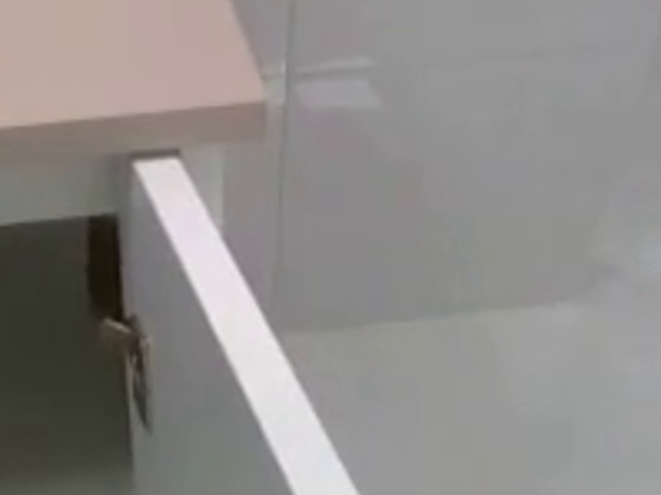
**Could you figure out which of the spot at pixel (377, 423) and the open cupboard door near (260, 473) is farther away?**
The spot at pixel (377, 423) sits farther back.

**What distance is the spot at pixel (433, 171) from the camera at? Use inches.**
Roughly 48.5 in from the viewpoint.

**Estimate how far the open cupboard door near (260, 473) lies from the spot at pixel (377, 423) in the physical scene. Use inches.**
Best guess: 34.0 in.

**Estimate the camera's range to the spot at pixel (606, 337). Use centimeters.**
125.8 cm from the camera.

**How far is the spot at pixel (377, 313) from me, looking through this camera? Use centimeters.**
The spot at pixel (377, 313) sits about 128.9 cm away.

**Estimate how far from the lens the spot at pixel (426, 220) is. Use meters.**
1.284 m.

